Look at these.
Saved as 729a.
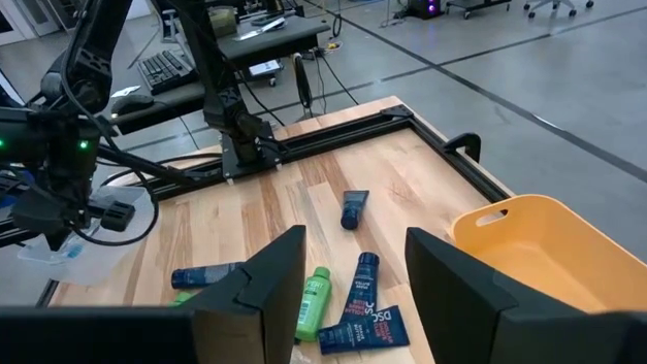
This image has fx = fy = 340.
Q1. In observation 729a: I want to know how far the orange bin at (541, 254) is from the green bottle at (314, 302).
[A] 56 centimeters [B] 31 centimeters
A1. B

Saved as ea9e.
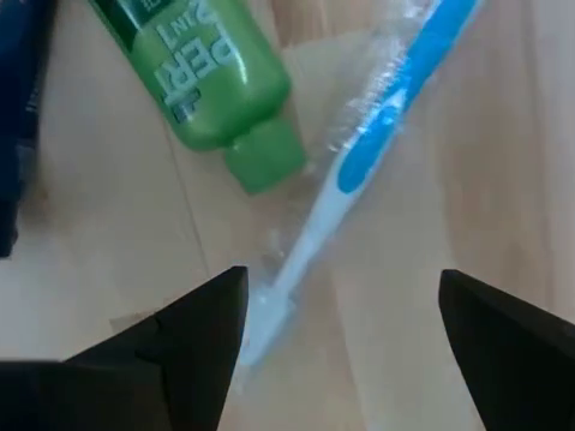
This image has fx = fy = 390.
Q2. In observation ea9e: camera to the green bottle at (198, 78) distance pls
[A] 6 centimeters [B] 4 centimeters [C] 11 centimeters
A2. C

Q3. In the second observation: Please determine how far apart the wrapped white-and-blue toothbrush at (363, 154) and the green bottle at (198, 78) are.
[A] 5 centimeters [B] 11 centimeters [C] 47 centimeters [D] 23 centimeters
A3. A

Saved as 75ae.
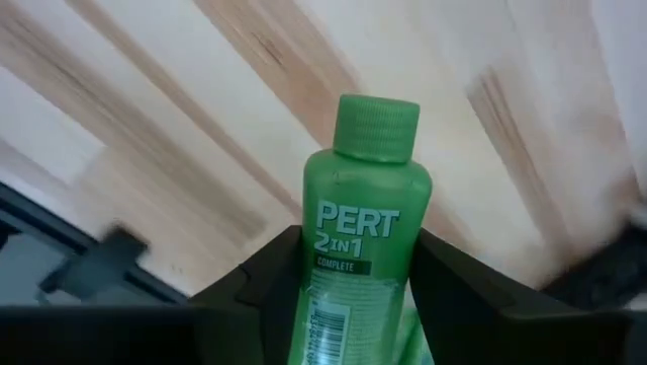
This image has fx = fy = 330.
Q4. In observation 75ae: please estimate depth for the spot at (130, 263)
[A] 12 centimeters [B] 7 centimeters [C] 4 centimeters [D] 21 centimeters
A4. D

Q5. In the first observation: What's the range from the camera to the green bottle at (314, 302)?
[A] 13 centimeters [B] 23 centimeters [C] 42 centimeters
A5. C

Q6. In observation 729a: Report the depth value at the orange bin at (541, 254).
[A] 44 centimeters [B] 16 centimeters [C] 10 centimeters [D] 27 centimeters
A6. A

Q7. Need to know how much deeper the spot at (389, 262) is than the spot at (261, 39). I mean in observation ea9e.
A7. 3 centimeters

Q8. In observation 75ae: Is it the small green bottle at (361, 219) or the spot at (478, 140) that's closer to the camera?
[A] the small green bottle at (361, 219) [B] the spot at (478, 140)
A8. A

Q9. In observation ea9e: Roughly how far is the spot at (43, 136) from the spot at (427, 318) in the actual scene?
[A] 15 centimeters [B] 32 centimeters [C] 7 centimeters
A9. A

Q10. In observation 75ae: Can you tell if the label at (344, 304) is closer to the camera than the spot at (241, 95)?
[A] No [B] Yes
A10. B

